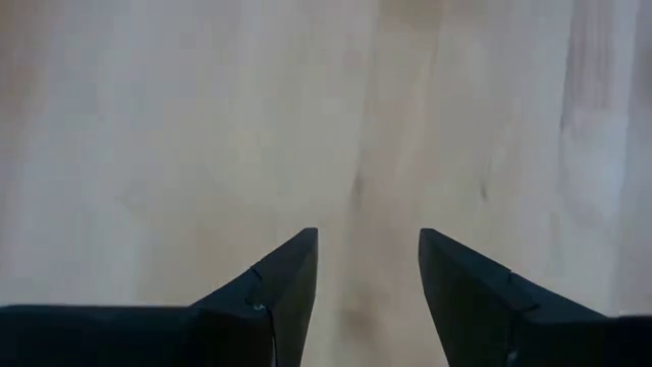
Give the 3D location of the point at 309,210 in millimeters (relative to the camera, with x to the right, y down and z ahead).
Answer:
(-14, 17, 231)

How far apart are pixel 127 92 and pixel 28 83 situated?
0.232ft

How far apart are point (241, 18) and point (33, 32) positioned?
149 mm

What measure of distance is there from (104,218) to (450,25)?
283 millimetres

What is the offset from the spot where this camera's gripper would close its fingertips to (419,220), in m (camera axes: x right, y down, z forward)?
(0.053, 0.005, 0.123)

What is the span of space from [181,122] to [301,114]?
8.5 cm

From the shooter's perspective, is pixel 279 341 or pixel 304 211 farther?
pixel 304 211

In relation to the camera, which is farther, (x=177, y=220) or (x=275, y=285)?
(x=177, y=220)

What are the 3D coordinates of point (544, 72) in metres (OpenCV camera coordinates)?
(0.158, -0.083, 0.239)

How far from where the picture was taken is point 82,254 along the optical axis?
22.7 centimetres

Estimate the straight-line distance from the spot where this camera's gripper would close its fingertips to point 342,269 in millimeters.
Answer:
126

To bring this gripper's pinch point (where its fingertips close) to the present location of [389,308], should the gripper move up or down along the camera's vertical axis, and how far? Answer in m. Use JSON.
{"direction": "down", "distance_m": 0.065}

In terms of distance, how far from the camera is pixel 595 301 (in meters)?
0.232

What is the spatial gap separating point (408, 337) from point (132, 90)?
261 mm

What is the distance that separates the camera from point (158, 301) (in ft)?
0.744

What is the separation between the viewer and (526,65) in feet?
0.783

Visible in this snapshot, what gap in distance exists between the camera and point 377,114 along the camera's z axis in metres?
0.235

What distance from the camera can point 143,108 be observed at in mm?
233

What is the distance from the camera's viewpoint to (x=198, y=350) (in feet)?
0.116

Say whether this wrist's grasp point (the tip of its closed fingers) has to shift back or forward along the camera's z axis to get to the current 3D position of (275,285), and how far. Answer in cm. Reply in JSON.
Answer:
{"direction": "back", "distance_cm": 4.3}

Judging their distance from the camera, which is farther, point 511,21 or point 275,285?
point 511,21

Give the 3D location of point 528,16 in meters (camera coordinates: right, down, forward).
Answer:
(0.147, -0.125, 0.240)

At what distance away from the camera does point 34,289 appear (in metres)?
0.226

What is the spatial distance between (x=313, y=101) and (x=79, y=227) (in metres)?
0.186

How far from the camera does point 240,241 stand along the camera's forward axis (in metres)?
0.230
